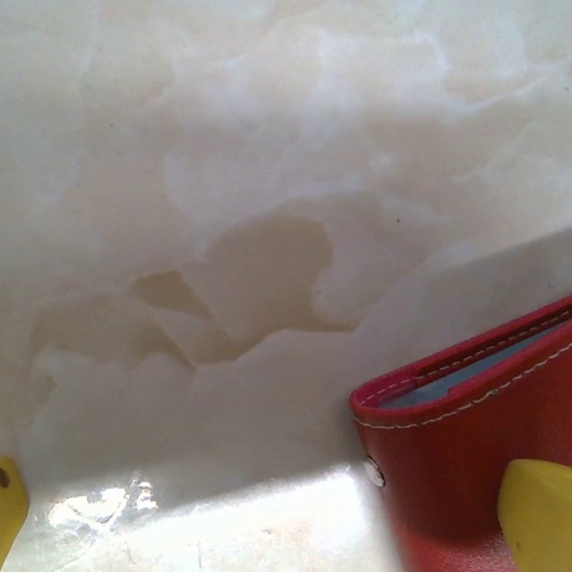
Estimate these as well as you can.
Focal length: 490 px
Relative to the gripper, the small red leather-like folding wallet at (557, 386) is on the right.
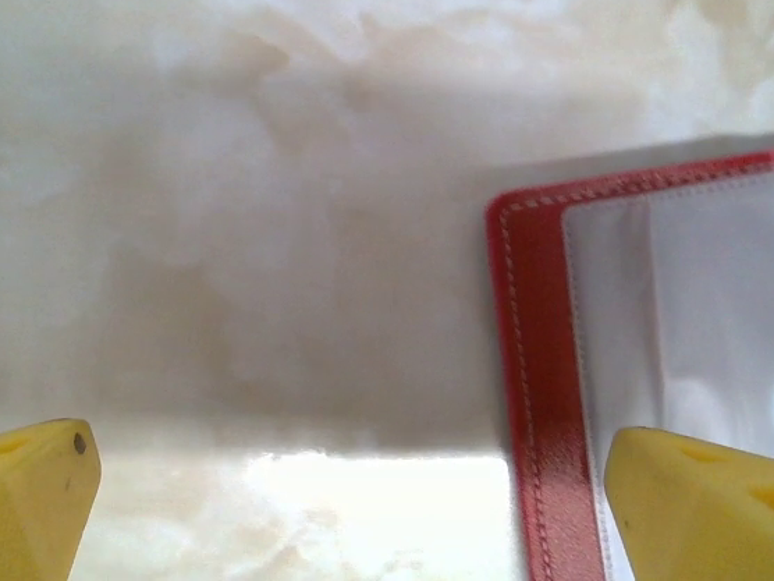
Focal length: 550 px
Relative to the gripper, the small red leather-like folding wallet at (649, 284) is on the right.
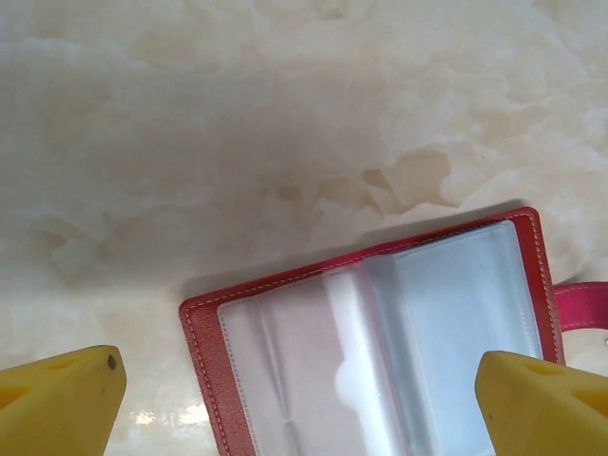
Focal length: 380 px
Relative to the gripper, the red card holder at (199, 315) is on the left.
